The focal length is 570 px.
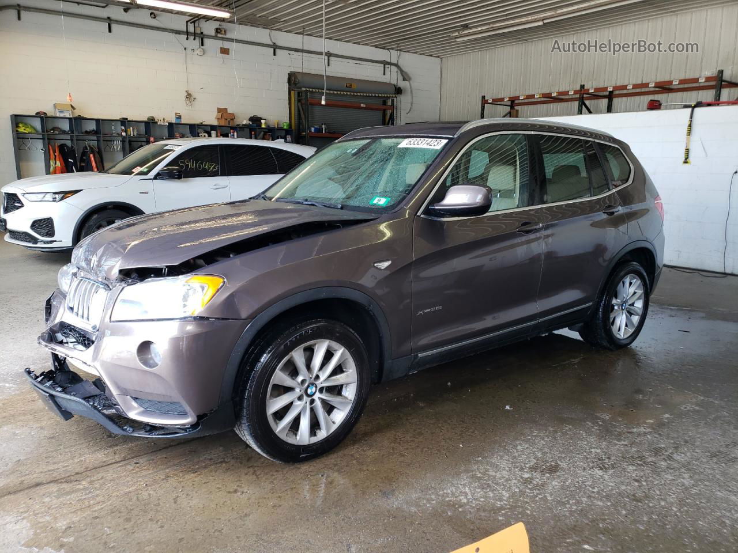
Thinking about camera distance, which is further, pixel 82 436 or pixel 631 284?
pixel 631 284

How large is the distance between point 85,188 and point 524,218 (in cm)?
595

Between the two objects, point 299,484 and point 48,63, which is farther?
point 48,63

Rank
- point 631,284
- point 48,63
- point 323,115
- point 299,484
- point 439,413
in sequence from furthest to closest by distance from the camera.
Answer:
point 323,115, point 48,63, point 631,284, point 439,413, point 299,484

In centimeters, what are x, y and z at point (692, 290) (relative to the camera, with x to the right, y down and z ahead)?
(390, 16, 682)

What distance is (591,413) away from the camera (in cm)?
333

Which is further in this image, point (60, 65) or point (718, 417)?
point (60, 65)

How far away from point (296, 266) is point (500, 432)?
1487 millimetres

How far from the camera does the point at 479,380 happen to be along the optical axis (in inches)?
150

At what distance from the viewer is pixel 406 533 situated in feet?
7.25

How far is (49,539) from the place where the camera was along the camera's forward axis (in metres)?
2.15

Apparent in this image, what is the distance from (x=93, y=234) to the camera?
3074 millimetres

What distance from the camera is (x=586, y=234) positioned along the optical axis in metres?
3.72

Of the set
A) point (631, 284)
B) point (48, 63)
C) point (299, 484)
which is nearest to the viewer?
point (299, 484)

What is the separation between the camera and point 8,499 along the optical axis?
241cm

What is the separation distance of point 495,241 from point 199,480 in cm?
196

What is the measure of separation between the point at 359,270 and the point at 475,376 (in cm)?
163

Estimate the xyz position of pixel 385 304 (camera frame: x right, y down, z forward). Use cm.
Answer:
(8, 14, 276)

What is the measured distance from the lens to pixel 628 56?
13789 mm

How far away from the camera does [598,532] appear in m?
2.24

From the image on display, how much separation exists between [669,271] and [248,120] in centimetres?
1050

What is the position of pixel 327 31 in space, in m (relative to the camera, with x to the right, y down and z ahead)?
(-1.10, -6.46, 14.91)

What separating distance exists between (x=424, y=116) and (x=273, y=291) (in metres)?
16.8
